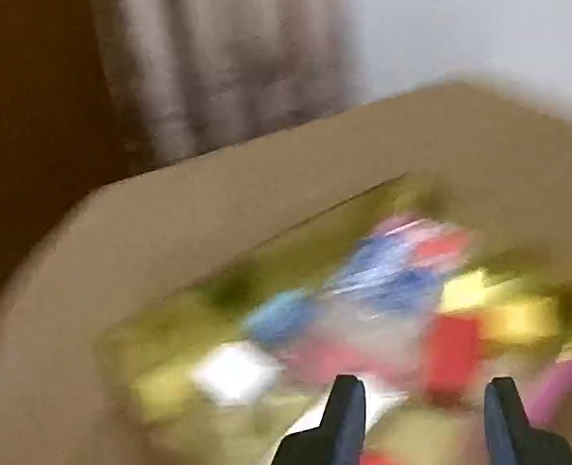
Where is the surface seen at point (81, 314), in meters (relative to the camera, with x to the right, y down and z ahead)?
(-0.170, 0.063, 0.385)

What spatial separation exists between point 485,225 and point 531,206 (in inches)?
2.14

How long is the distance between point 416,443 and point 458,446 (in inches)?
0.86

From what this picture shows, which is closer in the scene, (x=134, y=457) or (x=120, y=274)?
(x=134, y=457)

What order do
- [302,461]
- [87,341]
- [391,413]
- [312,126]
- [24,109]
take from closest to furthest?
[302,461]
[391,413]
[87,341]
[312,126]
[24,109]

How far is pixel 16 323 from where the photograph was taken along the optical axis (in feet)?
1.31

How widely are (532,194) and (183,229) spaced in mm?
316

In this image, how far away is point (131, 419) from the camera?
298mm

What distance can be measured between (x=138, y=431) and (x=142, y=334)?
6.7 cm

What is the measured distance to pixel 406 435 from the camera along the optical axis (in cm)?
24.5

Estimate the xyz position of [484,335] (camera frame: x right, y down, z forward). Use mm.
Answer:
(112, 60, 268)

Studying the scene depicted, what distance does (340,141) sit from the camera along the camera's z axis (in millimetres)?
537

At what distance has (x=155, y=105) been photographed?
0.86 metres

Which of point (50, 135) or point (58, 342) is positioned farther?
point (50, 135)

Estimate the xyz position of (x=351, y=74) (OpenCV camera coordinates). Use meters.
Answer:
(0.124, -0.326, 1.006)

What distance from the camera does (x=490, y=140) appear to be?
0.52m

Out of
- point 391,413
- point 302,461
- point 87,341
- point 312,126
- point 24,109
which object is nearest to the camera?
point 302,461

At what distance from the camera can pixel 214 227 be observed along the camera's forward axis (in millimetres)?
425

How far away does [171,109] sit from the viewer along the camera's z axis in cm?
87.4

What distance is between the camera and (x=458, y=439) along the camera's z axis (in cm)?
23.9

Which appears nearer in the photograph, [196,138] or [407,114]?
[407,114]

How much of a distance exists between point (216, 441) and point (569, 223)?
336mm

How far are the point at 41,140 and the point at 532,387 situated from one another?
91.5 centimetres
